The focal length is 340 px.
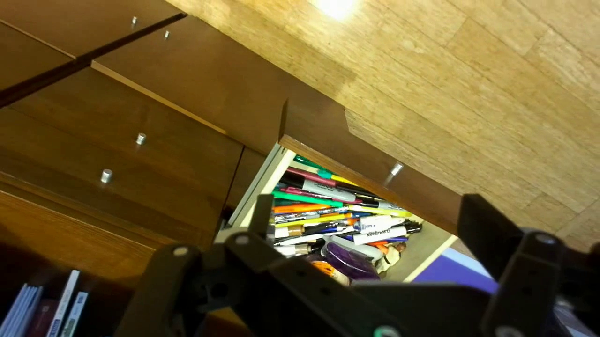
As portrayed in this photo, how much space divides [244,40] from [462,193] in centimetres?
141.9

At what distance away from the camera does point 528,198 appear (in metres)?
1.943

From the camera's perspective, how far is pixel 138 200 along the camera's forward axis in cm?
51.4

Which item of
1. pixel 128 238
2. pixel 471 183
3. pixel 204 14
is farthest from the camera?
pixel 471 183

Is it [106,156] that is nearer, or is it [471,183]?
[106,156]

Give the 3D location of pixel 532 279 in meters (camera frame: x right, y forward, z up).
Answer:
(0.060, 0.090, -0.029)

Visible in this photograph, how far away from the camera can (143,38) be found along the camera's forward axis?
937 millimetres

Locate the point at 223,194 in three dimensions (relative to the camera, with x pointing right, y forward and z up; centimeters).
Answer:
(-14.4, 62.9, -4.4)

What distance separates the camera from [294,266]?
0.312 ft

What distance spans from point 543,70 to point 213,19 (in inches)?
56.92

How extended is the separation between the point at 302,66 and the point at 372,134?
19.34 inches

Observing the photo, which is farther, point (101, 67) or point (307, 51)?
point (307, 51)

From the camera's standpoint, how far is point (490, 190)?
191.3 cm

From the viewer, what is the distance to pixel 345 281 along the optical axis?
605 millimetres

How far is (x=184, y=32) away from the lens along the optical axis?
1.168 m

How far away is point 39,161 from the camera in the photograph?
472 mm

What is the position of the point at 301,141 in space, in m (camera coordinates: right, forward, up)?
(0.000, 0.464, 0.040)

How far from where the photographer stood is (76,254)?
0.476 m

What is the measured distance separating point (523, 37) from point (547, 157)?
0.682m

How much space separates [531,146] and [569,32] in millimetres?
553

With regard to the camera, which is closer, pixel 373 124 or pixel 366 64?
pixel 366 64

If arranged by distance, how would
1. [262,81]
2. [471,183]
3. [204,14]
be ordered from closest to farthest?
[262,81], [204,14], [471,183]

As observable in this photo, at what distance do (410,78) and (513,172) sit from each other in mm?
823
